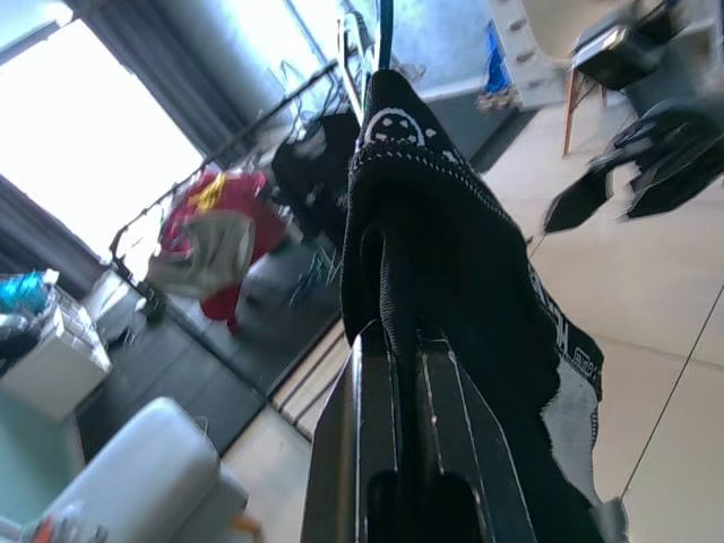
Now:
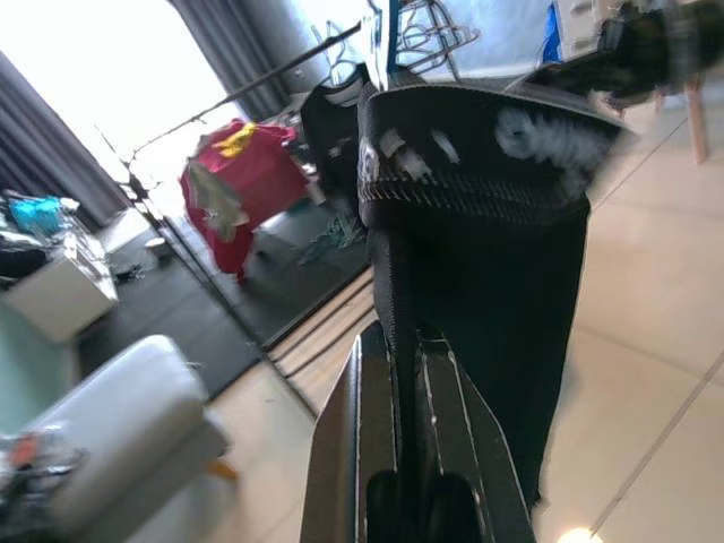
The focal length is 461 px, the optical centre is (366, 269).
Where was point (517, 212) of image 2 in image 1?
moved
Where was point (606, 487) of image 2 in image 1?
[613, 483]
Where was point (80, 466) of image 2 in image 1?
out of view
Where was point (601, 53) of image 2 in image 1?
moved
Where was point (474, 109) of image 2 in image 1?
moved
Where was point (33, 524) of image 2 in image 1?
out of view
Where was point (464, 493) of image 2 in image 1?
on the gripper
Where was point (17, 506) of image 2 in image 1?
out of view
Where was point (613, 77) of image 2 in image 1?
moved
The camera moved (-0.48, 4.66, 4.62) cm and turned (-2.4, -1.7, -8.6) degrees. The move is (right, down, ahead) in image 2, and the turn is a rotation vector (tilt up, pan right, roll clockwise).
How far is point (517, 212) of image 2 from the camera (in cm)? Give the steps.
Match in image 1: it moved, so can't triangulate
Estimated depth ≈ 10.9 cm
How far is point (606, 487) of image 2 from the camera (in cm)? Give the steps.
Match in image 1: (613, 483)
Lens distortion: small
Corrected for the turn = (613, 483) rotated by (2.4, 1.7, 8.6) degrees = (592, 498)
Disparity in x = 592 − 606 = -14 px
Pixels from centre = 592 − 366 = 226 px
Depth = (focal length × move right − pixels from centre × move ahead) / disparity = (461 × (-0.48) − 226 × 4.62) / (-14) = (-221.28 − 1044.12) / (-14) = -1265.4 / (-14) = 90.4 cm
